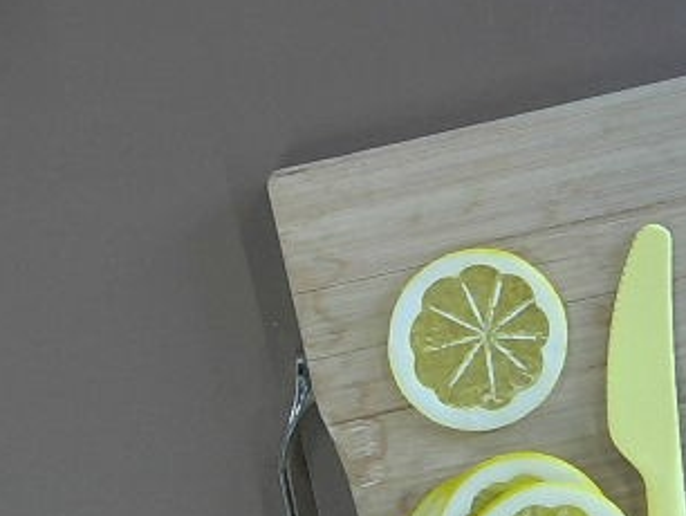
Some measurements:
The spot at x=12, y=43 to the spot at x=411, y=400, how far? Report lengths in mm.
It comes to 178 mm.
Find the distance between the spot at x=256, y=16 and the camera. Report lengths in mm.
348 mm from the camera.
In this picture, how far from the camera is the spot at x=81, y=10? Report lengths in mm.
Somewhere near 348 mm.
In this picture, how far from the camera is the spot at x=350, y=465? Report lengths in mm.
Roughly 344 mm.
the camera and the spot at x=619, y=102 less than 800 mm apart? Return a boolean.
true
